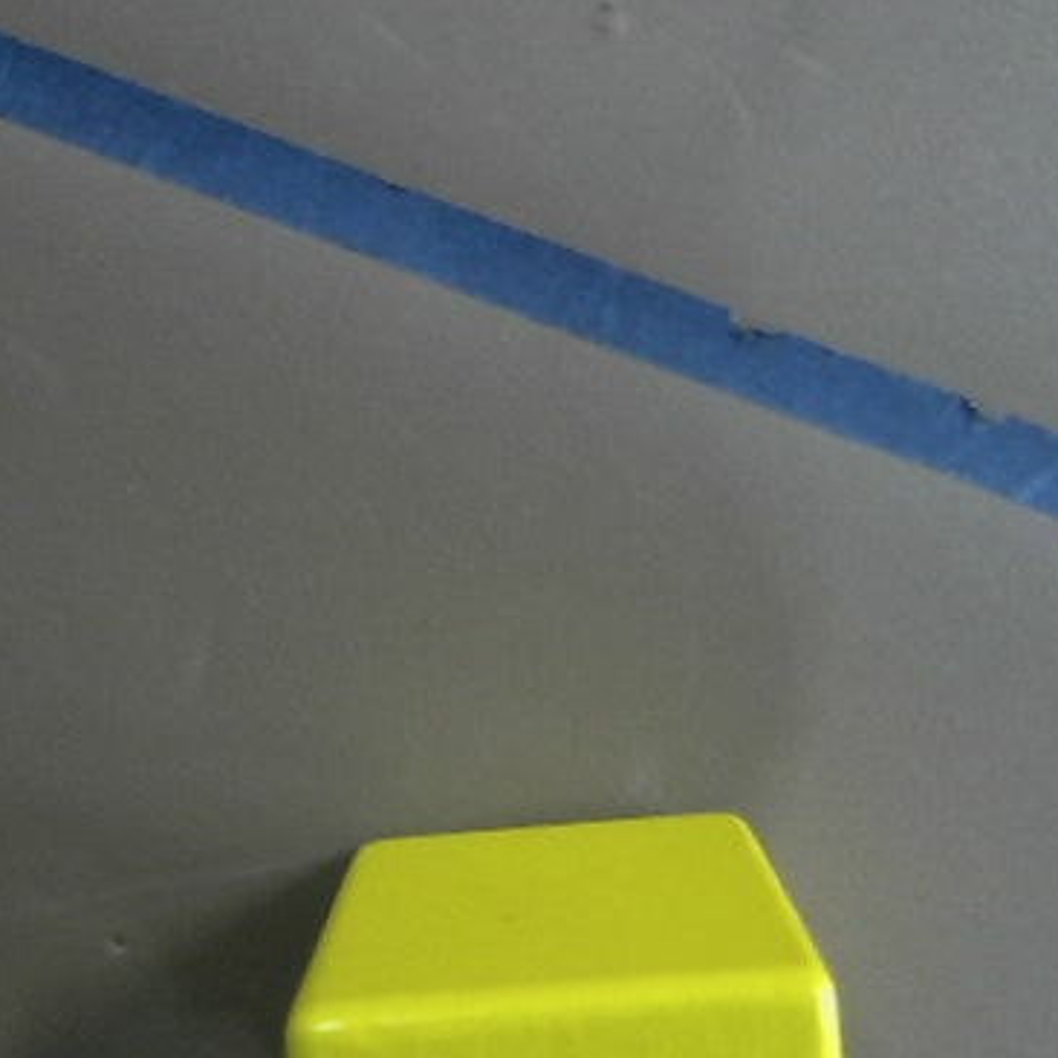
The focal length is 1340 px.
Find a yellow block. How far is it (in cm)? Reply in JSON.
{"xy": [565, 975], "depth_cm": 12.4}
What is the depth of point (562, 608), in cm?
16.7
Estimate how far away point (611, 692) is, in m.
0.168
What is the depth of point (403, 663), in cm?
16.8
